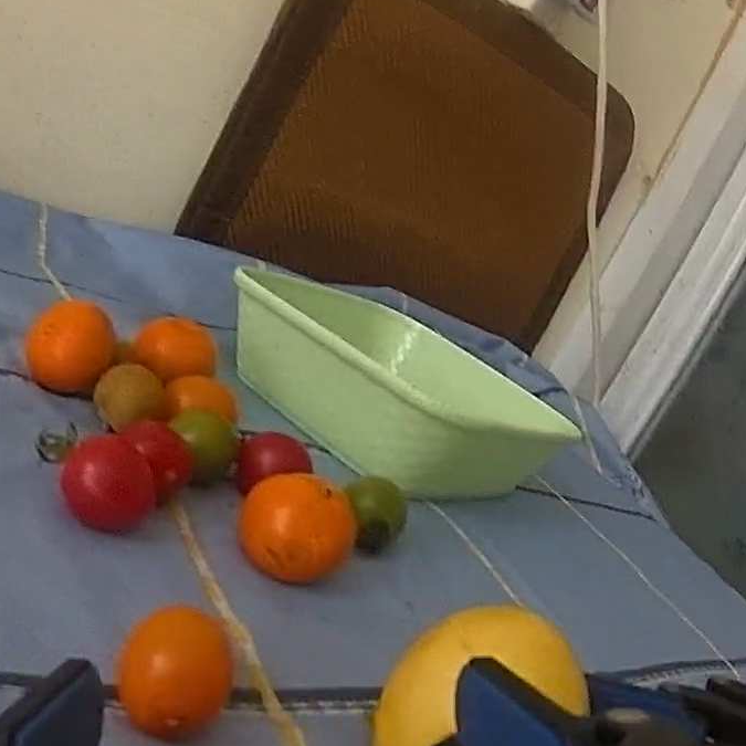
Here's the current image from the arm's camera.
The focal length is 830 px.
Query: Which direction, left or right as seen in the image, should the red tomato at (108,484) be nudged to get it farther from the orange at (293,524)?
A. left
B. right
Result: A. left
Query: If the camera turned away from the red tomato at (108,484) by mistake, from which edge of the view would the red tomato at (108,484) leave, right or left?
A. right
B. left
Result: B. left
